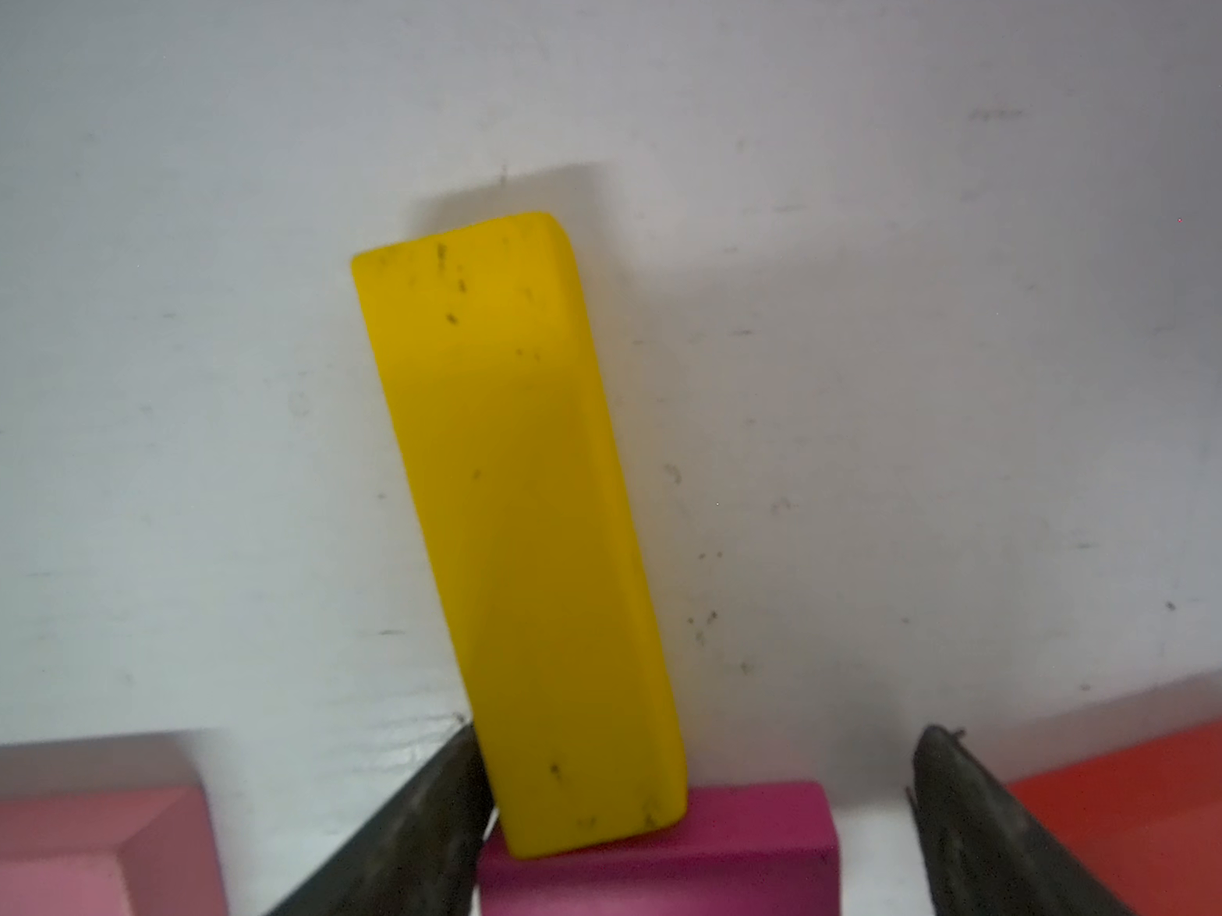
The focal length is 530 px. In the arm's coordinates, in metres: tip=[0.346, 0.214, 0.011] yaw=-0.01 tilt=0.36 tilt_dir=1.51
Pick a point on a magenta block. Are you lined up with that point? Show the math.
Magenta block: pixel (660, 851)
Going straight down, the gripper lands at: (712, 742)
Gap right in the picture ≈ -0.010 m
Gap up in the picture ≈ -0.009 m
Picture right, in the arm's axes = (cos(yaw), sin(yaw)) = (cos(-0.01), sin(-0.01)) = (1.000, -0.010)
Picture up, in the arm's axes = (-sin(yaw), cos(yaw)) = (0.010, 1.000)
Move = gap right × picture right + gap up × picture up = -0.010 × (1.000, -0.010) + (-0.009) × (0.010, 1.000) = (-0.010, -0.009) m
Goal = tip + move = (0.346, 0.214) + (-0.010, -0.009) = (0.336, 0.205) m
Length of the move = √((-0.010)² + (-0.009)²) = 0.013 m
Lined up (within 0.02 m)? 0.013 < 0.02, so yes
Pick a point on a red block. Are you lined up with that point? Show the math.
Red block: pixel (1179, 818)
Going straight down, the gripper lands at: (712, 742)
Gap right in the picture ≈ 0.076 m
Gap up in the picture ≈ -0.003 m
Picture right, in the arm's axes = (cos(yaw), sin(yaw)) = (cos(-0.01), sin(-0.01)) = (1.000, -0.010)
Picture up, in the arm's axes = (-sin(yaw), cos(yaw)) = (0.010, 1.000)
Move = gap right × picture right + gap up × picture up = 0.076 × (1.000, -0.010) + (-0.003) × (0.010, 1.000) = (0.076, -0.004) m
Goal = tip + move = (0.346, 0.214) + (0.076, -0.004) = (0.422, 0.210) m
Length of the move = √(0.076² + (-0.004)²) = 0.076 m
Lined up (within 0.02 m)? 0.076 ≥ 0.02, so no
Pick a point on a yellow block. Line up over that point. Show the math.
Yellow block: pixel (516, 517)
Going straight down, the gripper lands at: (712, 742)
Gap right in the picture ≈ -0.031 m
Gap up in the picture ≈ 0.044 m
Picture right, in the arm's axes = (cos(yaw), sin(yaw)) = (cos(-0.01), sin(-0.01)) = (1.000, -0.010)
Picture up, in the arm's axes = (-sin(yaw), cos(yaw)) = (0.010, 1.000)
Move = gap right × picture right + gap up × picture up = -0.031 × (1.000, -0.010) + 0.044 × (0.010, 1.000) = (-0.031, 0.044) m
Goal = tip + move = (0.346, 0.214) + (-0.031, 0.044) = (0.315, 0.258) m
Length of the move = √((-0.031)² + 0.044²) = 0.054 m
Lined up to begin with (within 0.02 m)? 0.054 ≥ 0.02, so no
